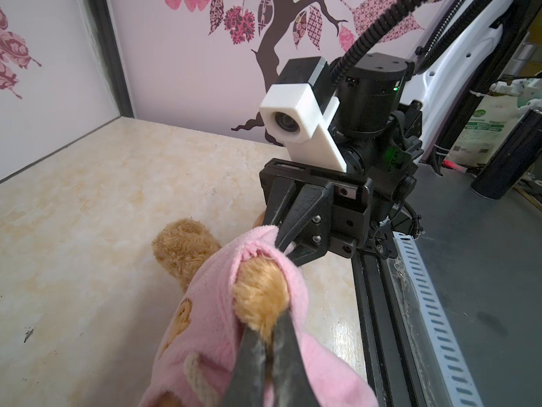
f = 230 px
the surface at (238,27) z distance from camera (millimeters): 592
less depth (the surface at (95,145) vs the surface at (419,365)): surface at (419,365)
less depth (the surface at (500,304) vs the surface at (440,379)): surface at (440,379)
